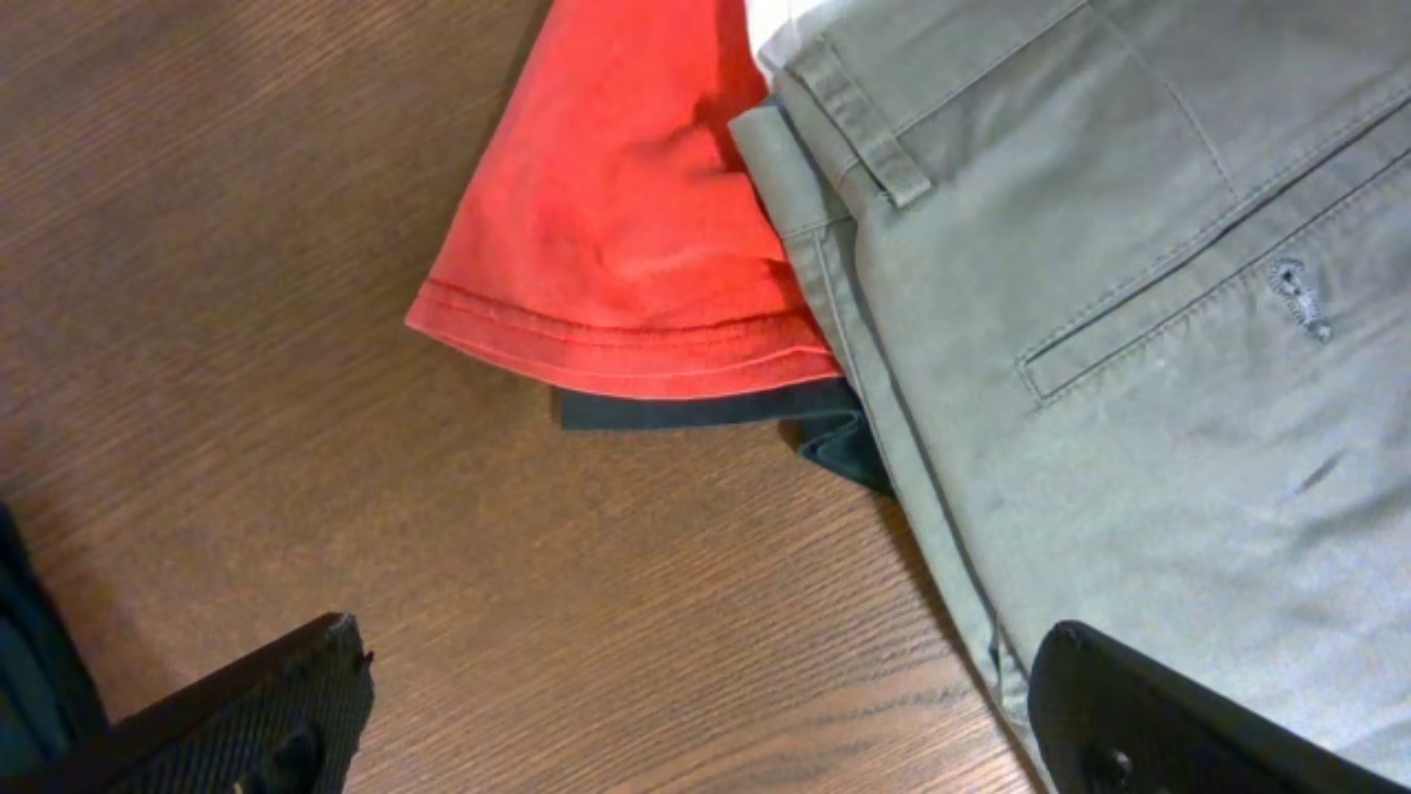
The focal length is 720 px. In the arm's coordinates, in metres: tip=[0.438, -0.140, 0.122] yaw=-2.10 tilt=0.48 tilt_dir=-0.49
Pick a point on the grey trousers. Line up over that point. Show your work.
Grey trousers: pixel (1085, 186)
Spot straight below the gripper: (708, 525)
Error right in the image ≈ 0.098 m
Error up in the image ≈ 0.093 m
Image right, in the arm's axes = (cos(yaw), sin(yaw)) = (cos(-2.10), sin(-2.10)) = (-0.505, -0.863)
Image up, in the arm's axes = (-sin(yaw), cos(yaw)) = (0.863, -0.505)
Move = error right * image right + error up * image up = 0.098 * (-0.505, -0.863) + 0.093 * (0.863, -0.505) = (0.031, -0.132) m
New position = tip + move = (0.438, -0.140) + (0.031, -0.132) = (0.469, -0.272) m
Length of the move = sqrt(0.031^2 + (-0.132)^2) = 0.136 m
Lined up before moving (within 0.02 m)? 0.136 >= 0.02, so no
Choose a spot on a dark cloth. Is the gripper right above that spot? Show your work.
Dark cloth: pixel (821, 406)
Spot straight below the gripper: (708, 525)
Error right in the image ≈ 0.033 m
Error up in the image ≈ 0.037 m
Image right, in the arm's axes = (cos(yaw), sin(yaw)) = (cos(-2.10), sin(-2.10)) = (-0.505, -0.863)
Image up, in the arm's axes = (-sin(yaw), cos(yaw)) = (0.863, -0.505)
Move = error right * image right + error up * image up = 0.033 * (-0.505, -0.863) + 0.037 * (0.863, -0.505) = (0.015, -0.047) m
New position = tip + move = (0.438, -0.140) + (0.015, -0.047) = (0.453, -0.187) m
Length of the move = sqrt(0.015^2 + (-0.047)^2) = 0.049 m
Lined up (within 0.02 m)? 0.049 >= 0.02, so no
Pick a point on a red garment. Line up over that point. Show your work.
Red garment: pixel (614, 287)
Spot straight below the gripper: (708, 525)
Error right in the image ≈ -0.029 m
Error up in the image ≈ 0.072 m
Image right, in the arm's axes = (cos(yaw), sin(yaw)) = (cos(-2.10), sin(-2.10)) = (-0.505, -0.863)
Image up, in the arm's axes = (-sin(yaw), cos(yaw)) = (0.863, -0.505)
Move = error right * image right + error up * image up = -0.029 * (-0.505, -0.863) + 0.072 * (0.863, -0.505) = (0.077, -0.011) m
New position = tip + move = (0.438, -0.140) + (0.077, -0.011) = (0.515, -0.151) m
Length of the move = sqrt(0.077^2 + (-0.011)^2) = 0.078 m
Lined up before moving (within 0.02 m)? 0.078 >= 0.02, so no
